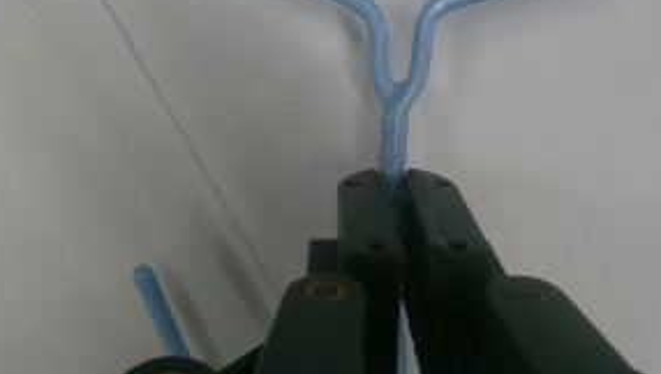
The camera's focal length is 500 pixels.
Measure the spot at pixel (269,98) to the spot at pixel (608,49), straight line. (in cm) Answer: 8.0 cm
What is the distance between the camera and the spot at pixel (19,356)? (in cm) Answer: 13.7 cm
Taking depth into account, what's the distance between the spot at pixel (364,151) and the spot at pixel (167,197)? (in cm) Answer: 5.0 cm
